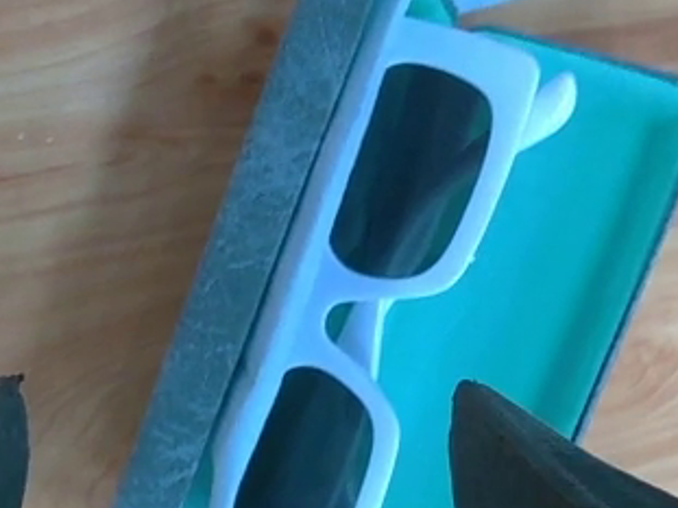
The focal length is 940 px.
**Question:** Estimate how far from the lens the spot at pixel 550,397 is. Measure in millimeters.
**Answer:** 248 mm

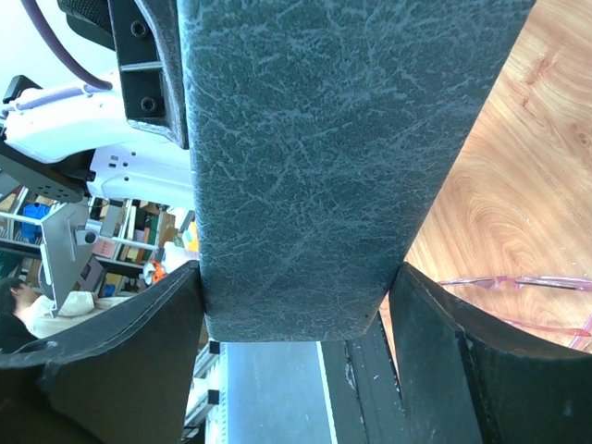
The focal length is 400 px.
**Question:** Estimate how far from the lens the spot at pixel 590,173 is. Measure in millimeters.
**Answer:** 302 mm

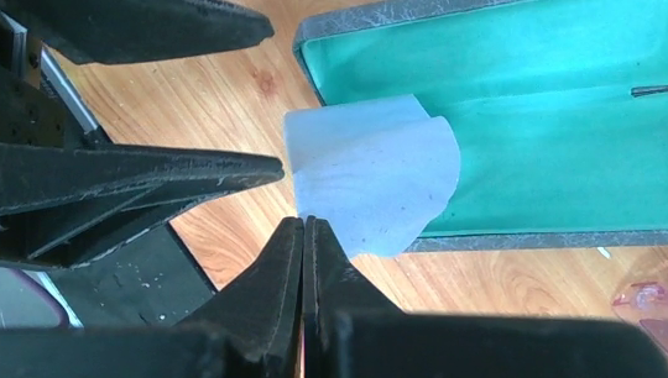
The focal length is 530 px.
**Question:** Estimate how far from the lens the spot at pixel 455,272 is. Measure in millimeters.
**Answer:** 301 mm

